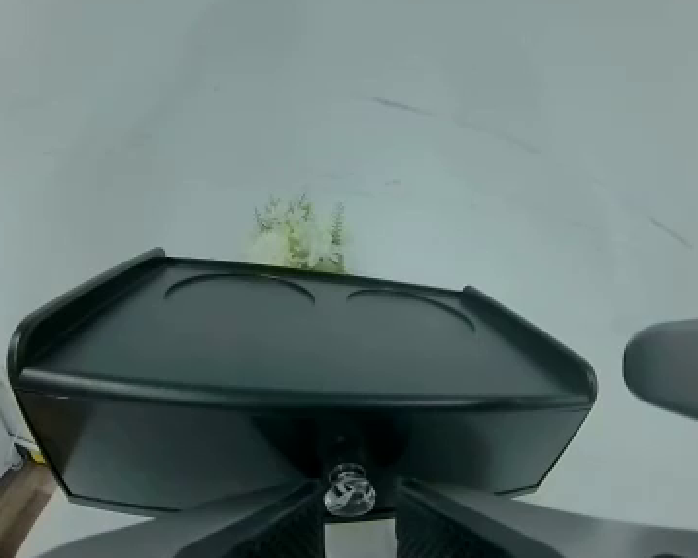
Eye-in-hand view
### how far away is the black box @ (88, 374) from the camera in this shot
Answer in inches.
About 3.4 in from the camera.

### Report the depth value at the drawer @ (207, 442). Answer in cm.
Depth: 9.4 cm.

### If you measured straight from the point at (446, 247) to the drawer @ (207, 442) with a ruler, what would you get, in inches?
Best guess: 20.0 in.

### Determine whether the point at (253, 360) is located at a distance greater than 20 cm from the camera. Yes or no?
no

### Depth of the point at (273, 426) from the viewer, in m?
That's 0.095 m.

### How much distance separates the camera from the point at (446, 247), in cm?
Its depth is about 52.8 cm.

